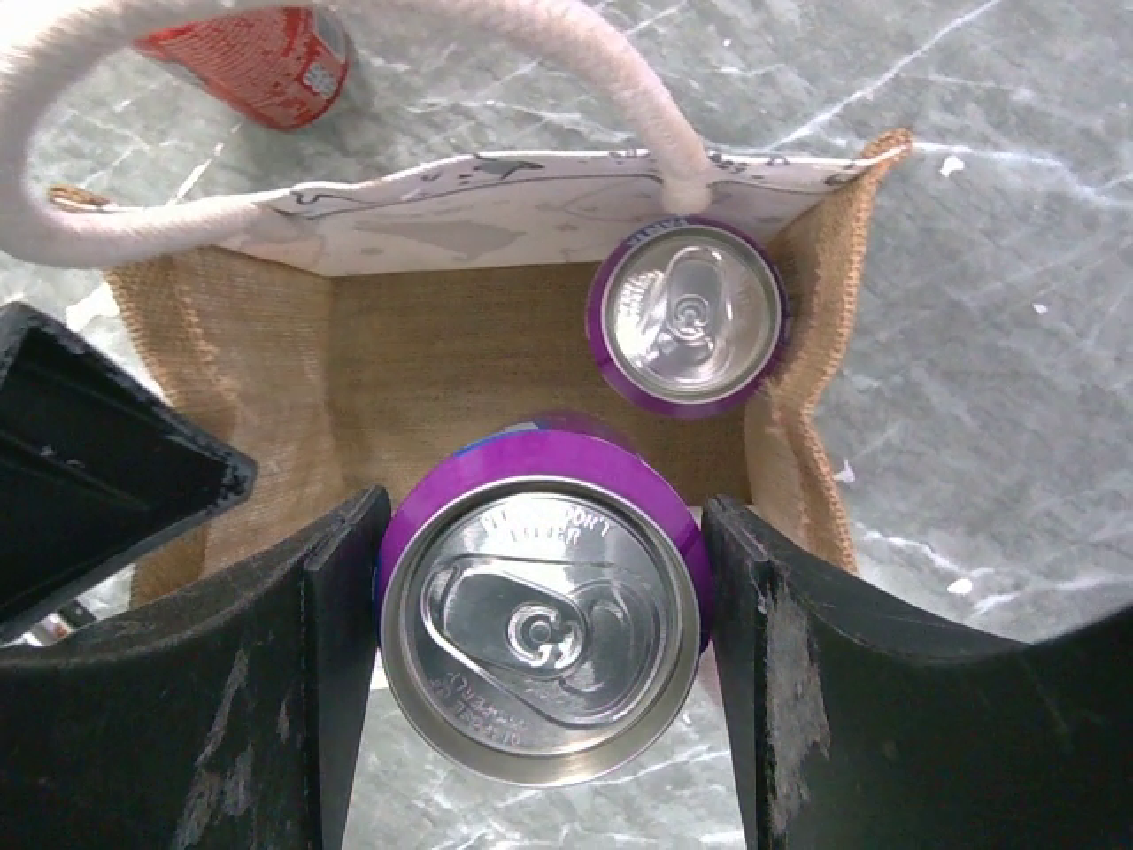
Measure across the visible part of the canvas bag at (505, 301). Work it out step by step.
True span ≈ 19.3 cm
Opposite edges: (119, 301), (855, 301)
Span in pixels = 855 - 119 = 736 px
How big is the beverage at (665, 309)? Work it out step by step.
True span ≈ 6.1 cm
Opposite edges: (592, 285), (780, 347)
Span in pixels = √((780 - 592)² + (347 - 285)²) = 198 px
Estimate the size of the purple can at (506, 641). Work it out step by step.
True span ≈ 6.2 cm
Opposite edges: (418, 730), (666, 482)
Span in pixels = √((666 - 418)² + (730 - 482)²) = 351 px
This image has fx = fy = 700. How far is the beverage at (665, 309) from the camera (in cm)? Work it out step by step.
Distance from the camera = focal length · true span / span in pixels = 700 · 6.1 / 198 = 21.6 cm
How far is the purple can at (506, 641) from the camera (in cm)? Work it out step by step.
Distance from the camera = focal length · true span / span in pixels = 700 · 6.2 / 351 = 12.4 cm
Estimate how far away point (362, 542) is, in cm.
11.8
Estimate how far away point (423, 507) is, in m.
0.121
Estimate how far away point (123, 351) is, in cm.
34.5
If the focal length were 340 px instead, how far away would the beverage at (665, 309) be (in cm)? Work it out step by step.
Distance from the camera = focal length · true span / span in pixels = 340 · 6.1 / 198 = 10.5 cm
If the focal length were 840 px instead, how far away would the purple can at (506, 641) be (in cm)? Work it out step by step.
Distance from the camera = focal length · true span / span in pixels = 840 · 6.2 / 351 = 14.8 cm
